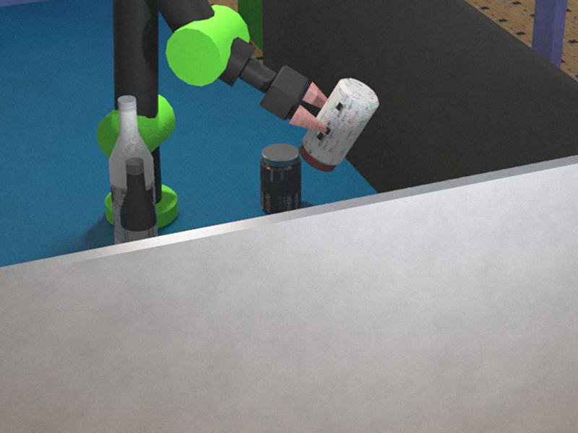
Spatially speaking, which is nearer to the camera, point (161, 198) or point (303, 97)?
point (303, 97)

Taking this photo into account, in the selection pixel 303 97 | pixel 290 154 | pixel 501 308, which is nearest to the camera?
pixel 501 308

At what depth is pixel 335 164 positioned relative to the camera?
7.706ft

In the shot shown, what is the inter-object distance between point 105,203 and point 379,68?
84.6 cm

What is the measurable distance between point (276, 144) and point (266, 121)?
36.2 centimetres

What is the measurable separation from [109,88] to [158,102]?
0.612m

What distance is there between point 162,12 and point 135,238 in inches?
14.91

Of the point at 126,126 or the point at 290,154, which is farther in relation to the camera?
the point at 290,154

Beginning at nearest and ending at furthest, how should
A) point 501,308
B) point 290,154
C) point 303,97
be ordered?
point 501,308, point 303,97, point 290,154

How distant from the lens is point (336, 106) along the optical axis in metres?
2.292

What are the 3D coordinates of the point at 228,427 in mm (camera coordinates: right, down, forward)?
(-76, 265, 1739)

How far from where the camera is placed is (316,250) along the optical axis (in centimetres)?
166.1

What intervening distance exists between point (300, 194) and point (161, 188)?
0.853ft

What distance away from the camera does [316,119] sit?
2.294 m

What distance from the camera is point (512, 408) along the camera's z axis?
191.0 cm

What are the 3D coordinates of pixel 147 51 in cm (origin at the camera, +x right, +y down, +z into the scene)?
(-24.5, -28.5, 239.5)

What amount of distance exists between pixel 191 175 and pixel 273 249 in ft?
3.663

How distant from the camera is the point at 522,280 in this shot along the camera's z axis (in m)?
1.806

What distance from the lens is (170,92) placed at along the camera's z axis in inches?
120.96

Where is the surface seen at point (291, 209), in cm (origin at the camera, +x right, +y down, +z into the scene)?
(0.5, -1.3, 258.4)

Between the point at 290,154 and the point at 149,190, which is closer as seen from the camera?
the point at 149,190

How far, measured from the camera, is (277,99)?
7.507ft

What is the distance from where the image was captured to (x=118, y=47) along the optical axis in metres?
2.395
